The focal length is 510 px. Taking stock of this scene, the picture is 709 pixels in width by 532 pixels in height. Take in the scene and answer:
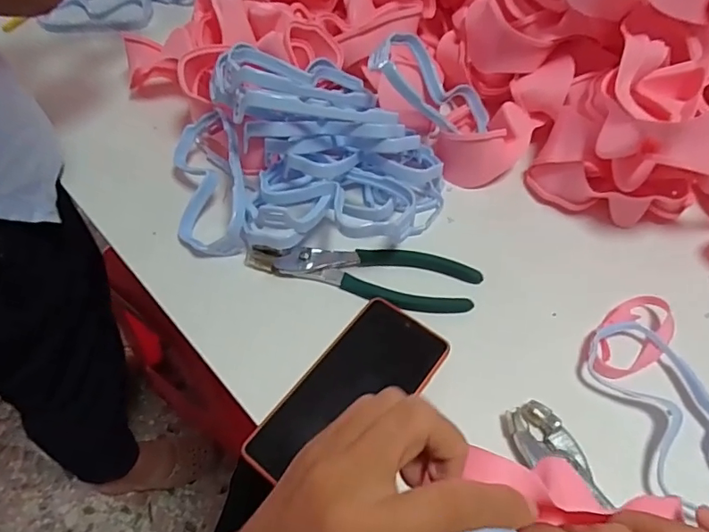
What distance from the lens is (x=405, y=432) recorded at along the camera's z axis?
0.197 metres

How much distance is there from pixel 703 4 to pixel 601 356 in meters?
0.319

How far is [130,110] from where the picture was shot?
0.600m

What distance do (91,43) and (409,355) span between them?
61.8 cm

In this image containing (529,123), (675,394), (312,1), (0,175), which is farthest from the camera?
(312,1)

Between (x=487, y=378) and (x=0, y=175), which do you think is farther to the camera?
(x=487, y=378)

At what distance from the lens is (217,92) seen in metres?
0.466

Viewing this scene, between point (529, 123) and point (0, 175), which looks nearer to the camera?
point (0, 175)

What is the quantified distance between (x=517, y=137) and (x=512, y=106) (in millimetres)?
31

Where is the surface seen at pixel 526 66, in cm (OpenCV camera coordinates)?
(17.5, -20.3, 51.8)

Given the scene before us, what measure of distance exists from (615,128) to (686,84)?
100 mm

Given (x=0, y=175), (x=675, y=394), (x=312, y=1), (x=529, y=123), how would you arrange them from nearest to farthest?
(x=675, y=394), (x=0, y=175), (x=529, y=123), (x=312, y=1)

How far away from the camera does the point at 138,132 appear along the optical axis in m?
0.572

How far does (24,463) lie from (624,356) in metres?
1.223

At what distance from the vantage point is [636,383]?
0.398 meters

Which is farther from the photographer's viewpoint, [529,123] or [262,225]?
[529,123]

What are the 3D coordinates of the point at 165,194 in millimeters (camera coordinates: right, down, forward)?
(-195, -74, 524)

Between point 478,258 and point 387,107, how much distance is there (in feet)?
0.596

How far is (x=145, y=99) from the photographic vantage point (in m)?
0.616

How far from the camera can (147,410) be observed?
118.8 cm

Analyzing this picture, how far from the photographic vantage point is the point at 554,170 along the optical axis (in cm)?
48.4

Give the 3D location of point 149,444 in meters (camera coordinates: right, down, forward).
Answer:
(-0.433, 0.376, 1.074)

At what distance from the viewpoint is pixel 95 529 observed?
41.45 inches
